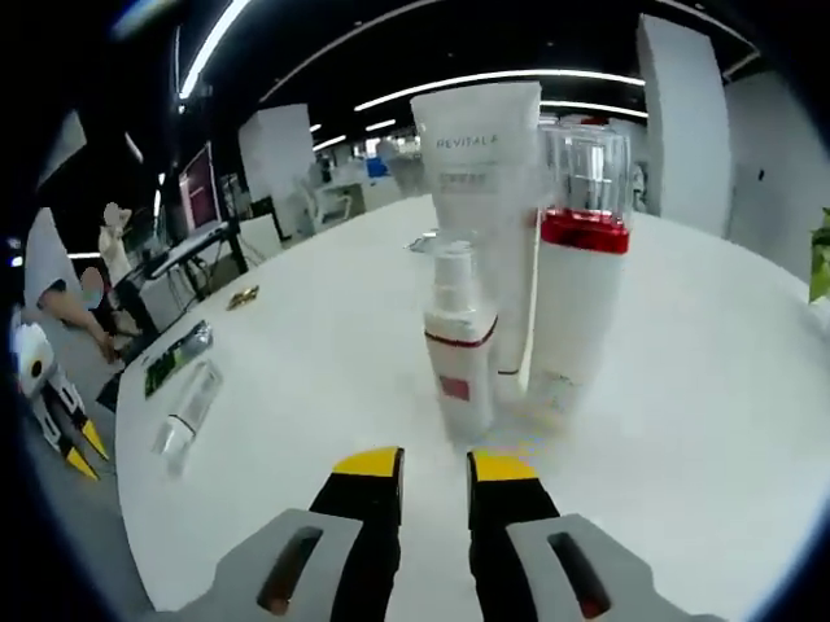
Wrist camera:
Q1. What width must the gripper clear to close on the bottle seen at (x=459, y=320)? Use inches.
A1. about 1 in

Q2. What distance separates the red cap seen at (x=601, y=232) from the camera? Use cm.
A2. about 8 cm

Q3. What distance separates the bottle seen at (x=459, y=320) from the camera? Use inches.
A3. about 4 in

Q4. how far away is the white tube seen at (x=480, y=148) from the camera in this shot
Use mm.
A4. about 96 mm

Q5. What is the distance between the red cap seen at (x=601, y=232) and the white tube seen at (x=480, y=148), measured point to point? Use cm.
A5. about 6 cm

